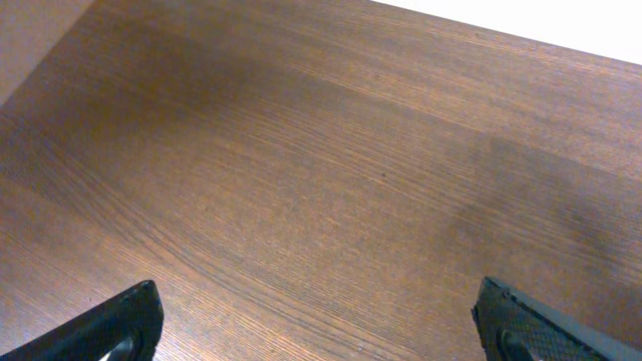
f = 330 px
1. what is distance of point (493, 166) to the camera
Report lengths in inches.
~13.7 inches
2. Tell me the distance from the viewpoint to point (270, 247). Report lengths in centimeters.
~34.3 centimeters
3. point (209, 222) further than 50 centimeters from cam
no
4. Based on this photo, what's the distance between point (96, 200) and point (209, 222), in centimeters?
~15.0 centimeters
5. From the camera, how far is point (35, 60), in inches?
~19.3 inches
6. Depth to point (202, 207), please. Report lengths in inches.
~14.5 inches
